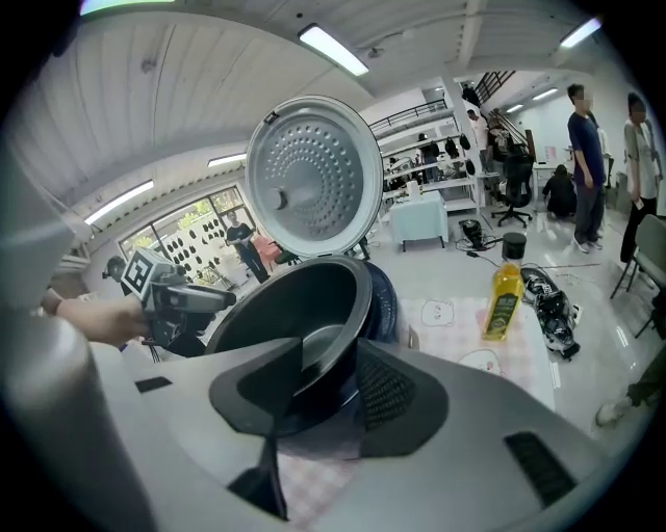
what depth is the pot at column 303, row 302 at
Approximately 230 mm.
At what distance from the camera does pixel column 266, row 307 appear?
Approximately 223 mm.
how far the pot at column 303, row 302 from pixel column 430, row 318
Approximately 282 mm.
